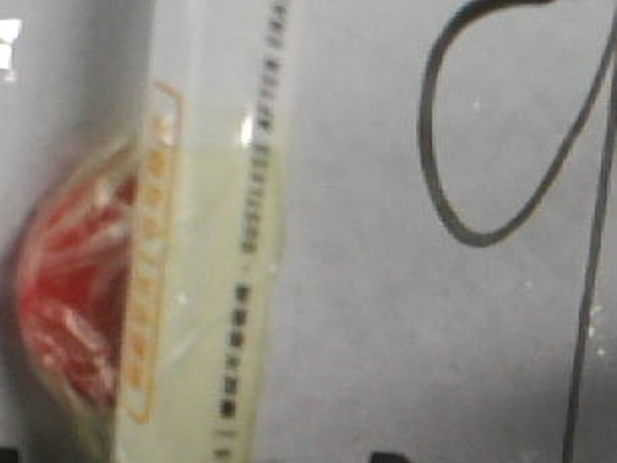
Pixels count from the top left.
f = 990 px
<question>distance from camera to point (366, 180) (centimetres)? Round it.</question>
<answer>14</answer>
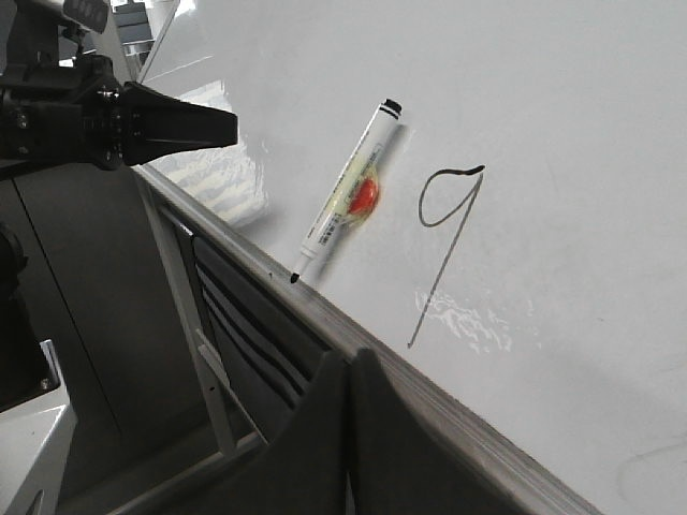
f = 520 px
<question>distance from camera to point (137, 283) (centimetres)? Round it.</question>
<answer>111</answer>
